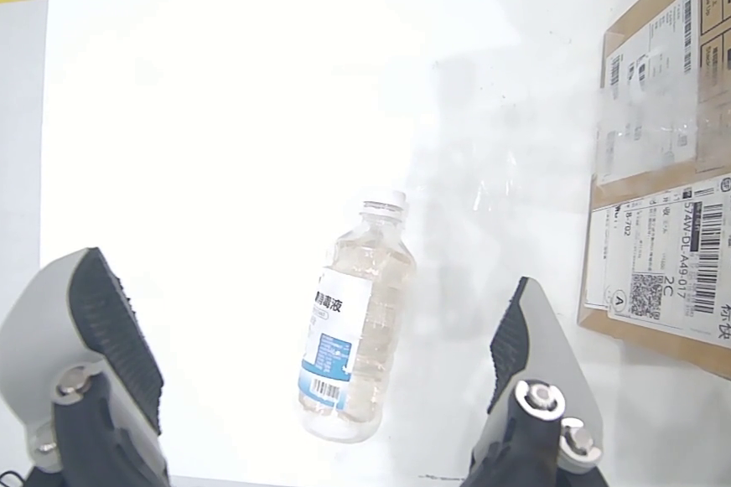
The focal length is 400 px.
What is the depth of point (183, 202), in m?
0.350
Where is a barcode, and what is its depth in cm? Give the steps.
Pixel: (712, 213)
Endpoints: (703, 313), (713, 203)
Apparent size = √((713 - 703)² + (313 - 203)²) = 110 px
Physical size ≈ 5.5 cm
Distance from the camera = focal length × physical size / apparent size = 400 × 5.5 / 110 = 20.0 cm
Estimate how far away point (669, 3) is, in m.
0.230
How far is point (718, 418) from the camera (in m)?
0.307
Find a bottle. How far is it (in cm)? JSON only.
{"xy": [355, 323], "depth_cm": 26.7}
